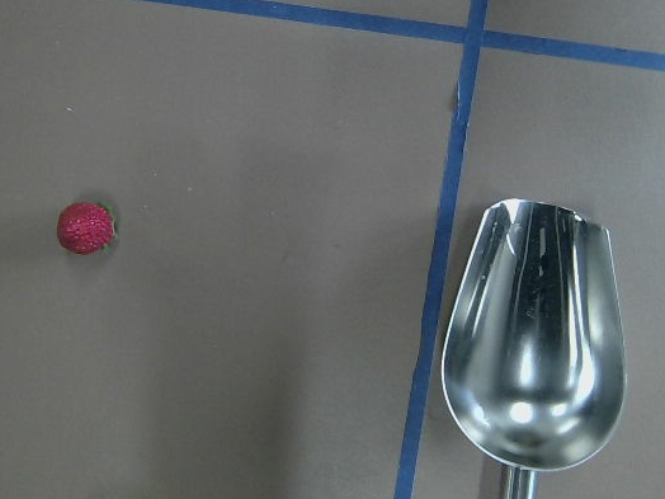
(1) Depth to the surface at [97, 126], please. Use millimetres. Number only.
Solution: 359
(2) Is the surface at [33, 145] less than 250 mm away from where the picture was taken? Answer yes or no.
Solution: No.
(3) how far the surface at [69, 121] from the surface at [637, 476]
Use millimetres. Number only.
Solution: 405
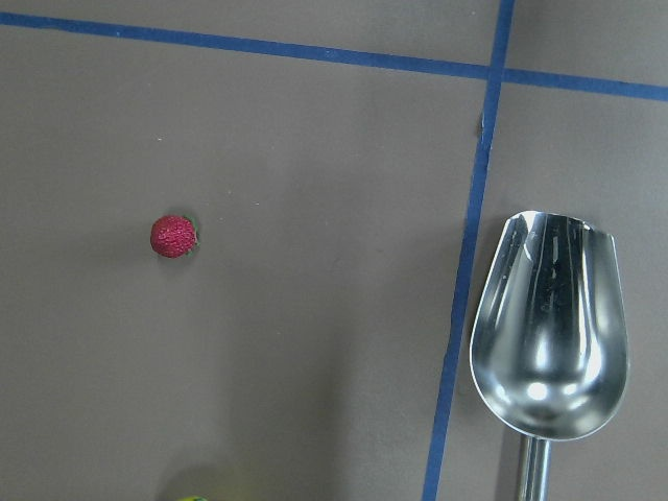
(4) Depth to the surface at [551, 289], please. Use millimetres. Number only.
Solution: 320
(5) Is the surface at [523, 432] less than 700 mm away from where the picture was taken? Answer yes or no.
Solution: Yes.
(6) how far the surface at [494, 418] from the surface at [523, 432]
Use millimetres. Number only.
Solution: 36
